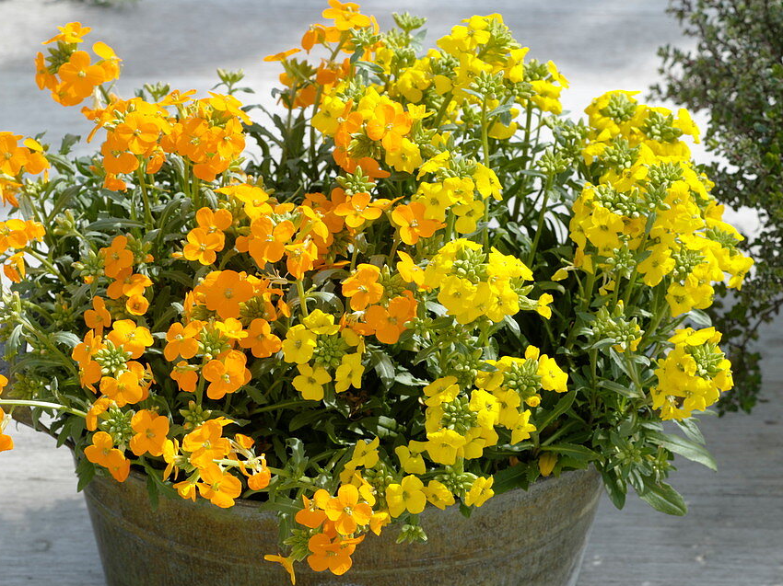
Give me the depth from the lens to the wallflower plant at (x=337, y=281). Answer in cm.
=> 108.4cm from the camera.
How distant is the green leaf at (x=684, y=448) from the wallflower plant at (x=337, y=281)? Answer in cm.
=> My estimate is 24.1cm.
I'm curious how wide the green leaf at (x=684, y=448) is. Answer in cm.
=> About 1.1cm, judging by the image.
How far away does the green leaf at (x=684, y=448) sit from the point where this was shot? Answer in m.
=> That's 1.104m.
